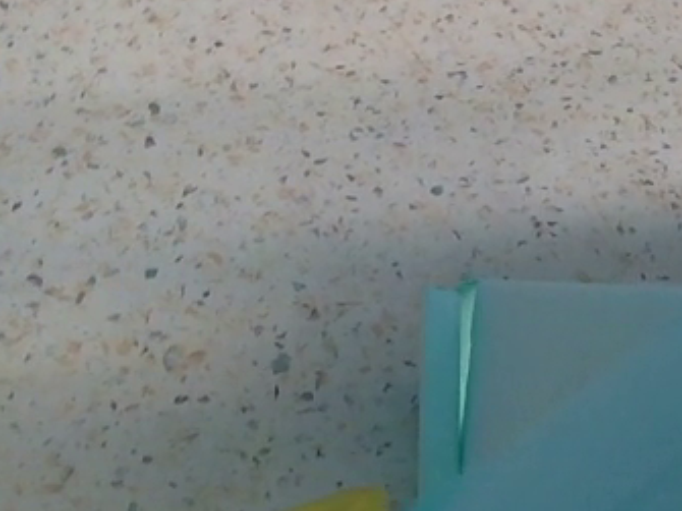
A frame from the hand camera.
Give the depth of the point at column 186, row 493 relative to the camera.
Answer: Approximately 6.5 in.
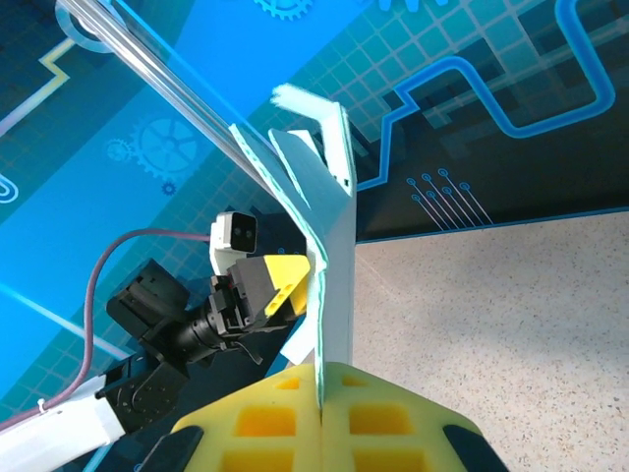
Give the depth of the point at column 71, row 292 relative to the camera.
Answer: Approximately 28.1 in.
